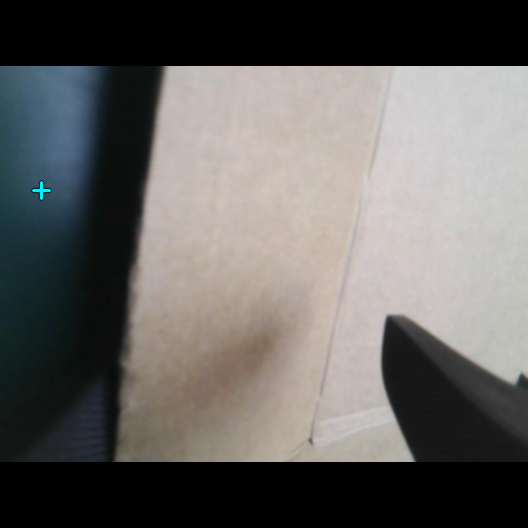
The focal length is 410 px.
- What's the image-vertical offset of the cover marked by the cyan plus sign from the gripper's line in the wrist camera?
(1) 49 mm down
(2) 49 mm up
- 2
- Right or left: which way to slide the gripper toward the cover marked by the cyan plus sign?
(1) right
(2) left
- 2
